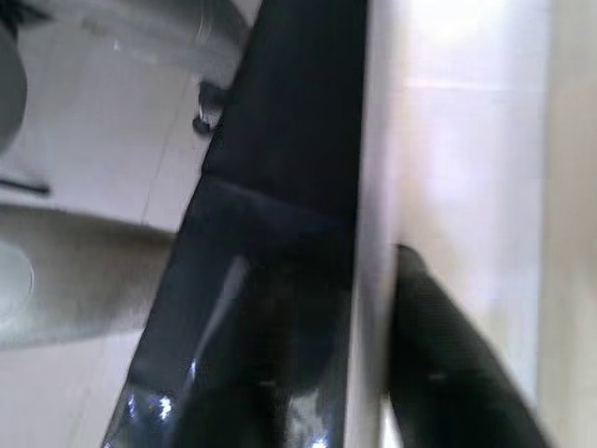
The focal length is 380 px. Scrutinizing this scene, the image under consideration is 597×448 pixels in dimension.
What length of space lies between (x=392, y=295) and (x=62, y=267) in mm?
267

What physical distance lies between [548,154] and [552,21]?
0.06m

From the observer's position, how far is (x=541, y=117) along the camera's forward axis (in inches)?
5.43

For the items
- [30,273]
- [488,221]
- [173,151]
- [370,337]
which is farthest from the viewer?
[173,151]

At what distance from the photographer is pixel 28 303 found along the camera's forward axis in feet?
0.82

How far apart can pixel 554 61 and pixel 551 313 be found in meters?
0.09

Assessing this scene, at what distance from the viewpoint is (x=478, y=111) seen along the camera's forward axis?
13.9 centimetres

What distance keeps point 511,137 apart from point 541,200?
0.082 feet

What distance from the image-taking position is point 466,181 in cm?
13.5

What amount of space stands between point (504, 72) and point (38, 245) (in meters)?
0.29

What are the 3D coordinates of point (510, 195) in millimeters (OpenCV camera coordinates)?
(75, -9, 134)

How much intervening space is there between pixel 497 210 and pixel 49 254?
0.27 metres

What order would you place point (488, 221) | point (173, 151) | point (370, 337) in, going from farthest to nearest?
point (173, 151), point (488, 221), point (370, 337)

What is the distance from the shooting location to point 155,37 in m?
0.37

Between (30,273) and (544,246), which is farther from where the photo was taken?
(30,273)

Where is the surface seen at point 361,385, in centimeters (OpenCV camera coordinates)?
(1.2, 3.2, 7.5)

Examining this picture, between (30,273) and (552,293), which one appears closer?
(552,293)

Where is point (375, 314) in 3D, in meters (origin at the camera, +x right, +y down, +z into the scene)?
(0.014, 0.017, 0.070)

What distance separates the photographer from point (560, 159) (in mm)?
136

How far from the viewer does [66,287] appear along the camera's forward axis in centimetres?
26.6

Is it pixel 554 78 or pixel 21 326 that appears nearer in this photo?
pixel 554 78

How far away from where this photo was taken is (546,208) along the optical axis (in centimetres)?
13.7

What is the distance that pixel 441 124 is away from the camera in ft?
0.46
